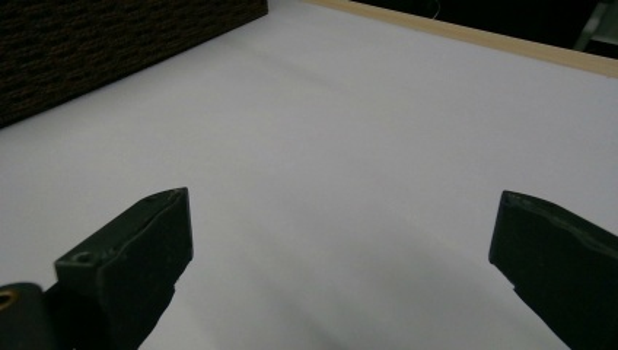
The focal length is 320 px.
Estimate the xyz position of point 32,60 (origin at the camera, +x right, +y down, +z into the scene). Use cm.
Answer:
(-25.4, -10.5, 29.0)

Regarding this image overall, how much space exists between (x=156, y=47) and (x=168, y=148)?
0.168 m

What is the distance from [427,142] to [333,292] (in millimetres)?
145

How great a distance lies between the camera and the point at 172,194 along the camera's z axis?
0.081 m

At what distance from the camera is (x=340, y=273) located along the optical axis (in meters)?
0.181

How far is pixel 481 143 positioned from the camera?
246 millimetres

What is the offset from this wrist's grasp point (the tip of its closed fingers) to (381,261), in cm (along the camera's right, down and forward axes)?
(3.3, 4.4, 7.2)

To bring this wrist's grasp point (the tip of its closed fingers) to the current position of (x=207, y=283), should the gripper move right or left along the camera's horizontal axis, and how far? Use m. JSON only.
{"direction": "left", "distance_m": 0.067}

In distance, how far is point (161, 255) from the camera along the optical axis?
0.072 m

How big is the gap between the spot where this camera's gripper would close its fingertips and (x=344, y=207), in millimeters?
103

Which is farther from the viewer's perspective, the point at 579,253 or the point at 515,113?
the point at 515,113

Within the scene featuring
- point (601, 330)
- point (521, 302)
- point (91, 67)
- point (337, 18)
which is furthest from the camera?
point (337, 18)

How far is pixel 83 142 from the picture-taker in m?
0.285

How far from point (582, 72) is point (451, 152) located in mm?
186

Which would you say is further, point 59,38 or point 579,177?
point 59,38

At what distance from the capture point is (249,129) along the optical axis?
11.04 inches

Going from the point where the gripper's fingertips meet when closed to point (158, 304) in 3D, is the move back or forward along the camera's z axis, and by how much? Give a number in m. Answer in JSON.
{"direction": "back", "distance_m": 0.040}

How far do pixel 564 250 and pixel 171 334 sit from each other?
17.3 centimetres

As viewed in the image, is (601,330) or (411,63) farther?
(411,63)

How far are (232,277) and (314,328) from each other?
0.182 ft

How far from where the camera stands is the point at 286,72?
1.131ft

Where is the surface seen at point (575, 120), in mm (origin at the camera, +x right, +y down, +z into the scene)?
(218, -44, 257)

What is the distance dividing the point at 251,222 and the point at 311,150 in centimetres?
7.8

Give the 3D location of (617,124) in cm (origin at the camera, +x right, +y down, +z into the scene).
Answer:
(24.4, -4.0, 24.9)

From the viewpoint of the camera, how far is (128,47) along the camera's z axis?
1.130 ft

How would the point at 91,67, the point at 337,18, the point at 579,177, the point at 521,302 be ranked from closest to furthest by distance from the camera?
1. the point at 521,302
2. the point at 579,177
3. the point at 91,67
4. the point at 337,18

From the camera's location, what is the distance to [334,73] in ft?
1.102
